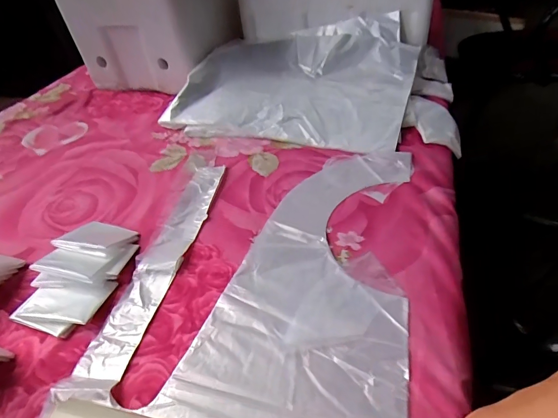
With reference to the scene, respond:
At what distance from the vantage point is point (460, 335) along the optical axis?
35.3cm

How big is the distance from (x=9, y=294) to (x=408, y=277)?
1.488ft

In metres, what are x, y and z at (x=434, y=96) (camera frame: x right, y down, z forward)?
(0.285, -0.207, 0.691)

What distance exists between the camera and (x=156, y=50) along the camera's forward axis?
73.2cm

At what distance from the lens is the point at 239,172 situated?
57.3cm

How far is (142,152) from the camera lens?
0.635m

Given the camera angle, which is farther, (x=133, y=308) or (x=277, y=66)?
(x=277, y=66)

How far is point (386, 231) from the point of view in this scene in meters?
0.454

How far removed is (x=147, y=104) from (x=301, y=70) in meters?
0.318

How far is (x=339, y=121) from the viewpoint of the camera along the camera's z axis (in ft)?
2.030

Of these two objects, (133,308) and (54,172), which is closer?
(133,308)

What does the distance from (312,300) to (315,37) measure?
584mm

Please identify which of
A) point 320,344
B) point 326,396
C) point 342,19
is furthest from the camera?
point 342,19

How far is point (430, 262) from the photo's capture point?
41.0 centimetres

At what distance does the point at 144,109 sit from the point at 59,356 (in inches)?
20.55

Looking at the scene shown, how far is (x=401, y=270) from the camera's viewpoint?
0.404 meters

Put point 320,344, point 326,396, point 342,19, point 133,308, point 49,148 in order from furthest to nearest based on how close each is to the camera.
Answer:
point 342,19 → point 49,148 → point 133,308 → point 320,344 → point 326,396

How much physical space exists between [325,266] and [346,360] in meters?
0.112

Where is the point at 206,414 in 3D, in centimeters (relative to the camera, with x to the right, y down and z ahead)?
(-6.1, 17.3, 31.0)

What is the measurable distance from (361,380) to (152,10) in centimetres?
69.5

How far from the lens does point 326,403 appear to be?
1.018ft

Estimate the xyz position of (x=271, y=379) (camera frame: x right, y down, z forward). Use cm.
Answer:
(-0.7, 15.3, 33.1)

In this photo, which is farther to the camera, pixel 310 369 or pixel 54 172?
pixel 54 172
